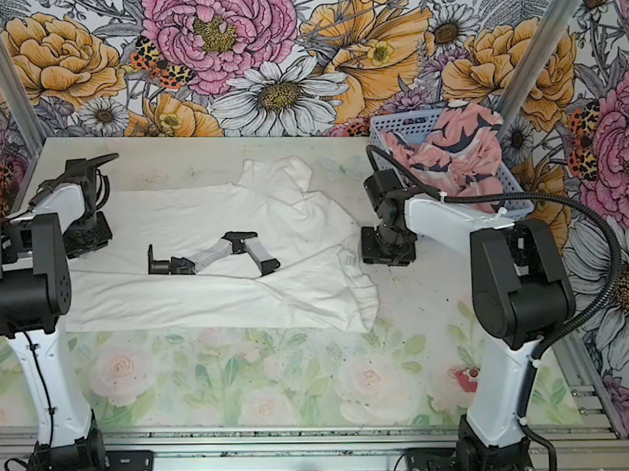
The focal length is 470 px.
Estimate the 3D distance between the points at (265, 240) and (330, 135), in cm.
39.3
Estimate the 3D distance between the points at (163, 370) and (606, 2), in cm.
106.4
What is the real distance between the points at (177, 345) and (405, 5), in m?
0.83
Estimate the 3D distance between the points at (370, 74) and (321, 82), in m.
0.12
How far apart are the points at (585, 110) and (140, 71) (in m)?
0.94
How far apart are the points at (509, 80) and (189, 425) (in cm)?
103.8
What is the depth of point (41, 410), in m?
0.62
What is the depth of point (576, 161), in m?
0.97
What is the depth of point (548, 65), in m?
1.05
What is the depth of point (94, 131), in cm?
126.7
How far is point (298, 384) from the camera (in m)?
0.85
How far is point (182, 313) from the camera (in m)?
0.93
